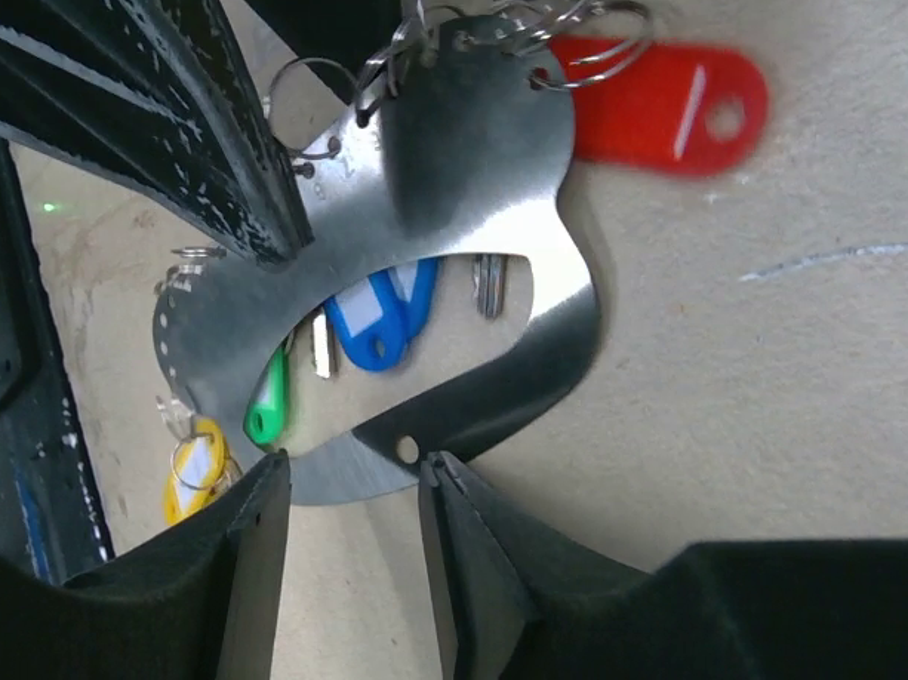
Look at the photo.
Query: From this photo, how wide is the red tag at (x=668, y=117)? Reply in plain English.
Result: The red tag at (x=668, y=117) has a width of 3.3 centimetres.
